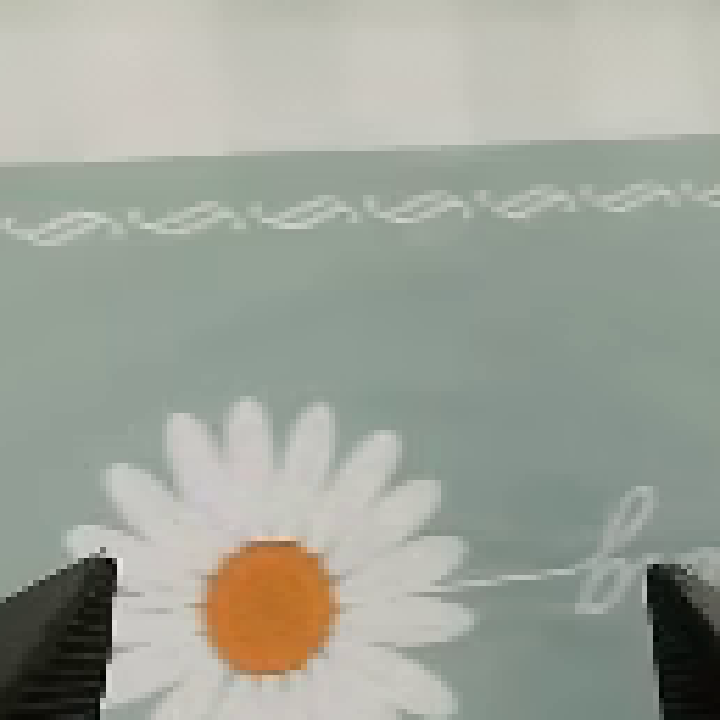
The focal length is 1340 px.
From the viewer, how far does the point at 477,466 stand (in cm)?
40.1

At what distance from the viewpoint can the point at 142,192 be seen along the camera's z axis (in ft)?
1.27

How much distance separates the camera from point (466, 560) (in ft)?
1.30

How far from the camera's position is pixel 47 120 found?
0.38 m

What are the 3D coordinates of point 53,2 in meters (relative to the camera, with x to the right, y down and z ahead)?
(-0.087, -0.101, 0.386)

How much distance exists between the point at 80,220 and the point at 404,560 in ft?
0.44

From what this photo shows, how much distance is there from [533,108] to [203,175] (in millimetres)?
106

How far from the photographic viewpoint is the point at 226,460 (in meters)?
0.38

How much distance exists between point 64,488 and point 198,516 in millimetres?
38

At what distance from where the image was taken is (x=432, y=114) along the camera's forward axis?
1.345 feet

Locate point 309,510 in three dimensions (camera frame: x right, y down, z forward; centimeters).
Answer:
(-1.4, 4.4, 38.7)

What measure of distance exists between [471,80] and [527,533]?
14.0cm

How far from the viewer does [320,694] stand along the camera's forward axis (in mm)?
381

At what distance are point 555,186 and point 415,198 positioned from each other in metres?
0.05

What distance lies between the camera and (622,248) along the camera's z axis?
16.58 inches

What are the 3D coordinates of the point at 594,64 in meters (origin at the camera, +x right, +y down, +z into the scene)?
(0.074, -0.094, 0.425)

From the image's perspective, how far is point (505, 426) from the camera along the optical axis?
0.41 m

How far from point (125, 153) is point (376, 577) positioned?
14.2 cm
